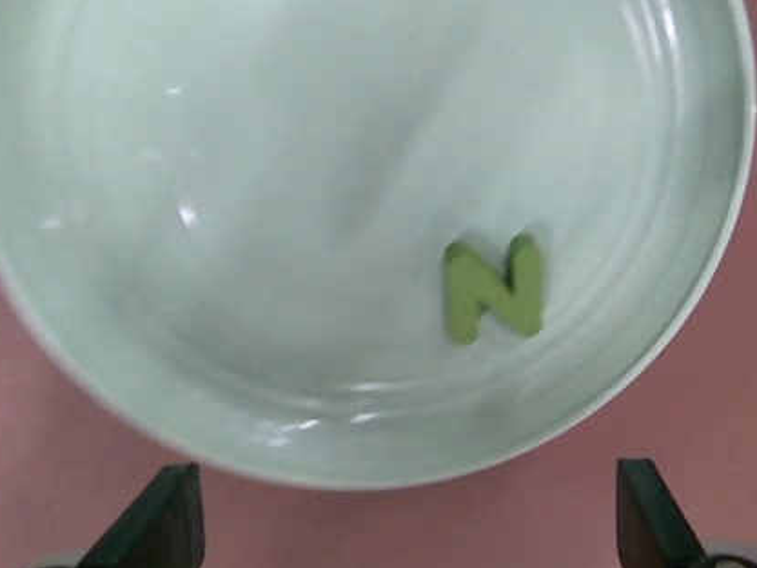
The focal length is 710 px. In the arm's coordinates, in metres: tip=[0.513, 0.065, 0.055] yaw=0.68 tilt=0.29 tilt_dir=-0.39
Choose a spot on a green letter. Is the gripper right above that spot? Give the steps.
Green letter: pixel (474, 287)
Going straight down, the gripper lands at: (392, 344)
Gap right in the image ≈ 0.026 m
Gap up in the image ≈ 0.019 m
Image right, in the arm's axes = (cos(yaw), sin(yaw)) = (cos(0.68), sin(0.68)) = (0.778, 0.629)
Image up, in the arm's axes = (-sin(yaw), cos(yaw)) = (-0.629, 0.778)
Move = gap right × image right + gap up × image up = 0.026 × (0.778, 0.629) + 0.019 × (-0.629, 0.778) = (0.008, 0.031) m
Target = tip + move = (0.513, 0.065) + (0.008, 0.031) = (0.521, 0.096) m
Distance to move = √(0.008² + 0.031²) = 0.032 m
Lined up (within 0.02 m)? 0.032 ≥ 0.02, so no
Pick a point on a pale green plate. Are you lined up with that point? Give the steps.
Pale green plate: pixel (304, 33)
Going straight down, the gripper lands at: (392, 344)
Gap right in the image ≈ -0.019 m
Gap up in the image ≈ 0.094 m
Image right, in the arm's axes = (cos(yaw), sin(yaw)) = (cos(0.68), sin(0.68)) = (0.778, 0.629)
Image up, in the arm's axes = (-sin(yaw), cos(yaw)) = (-0.629, 0.778)
Move = gap right × image right + gap up × image up = -0.019 × (0.778, 0.629) + 0.094 × (-0.629, 0.778) = (-0.074, 0.061) m
Target = tip + move = (0.513, 0.065) + (-0.074, 0.061) = (0.439, 0.126) m
Distance to move = √((-0.074)² + 0.061²) = 0.096 m
Lined up (within 0.02 m)? 0.096 ≥ 0.02, so no
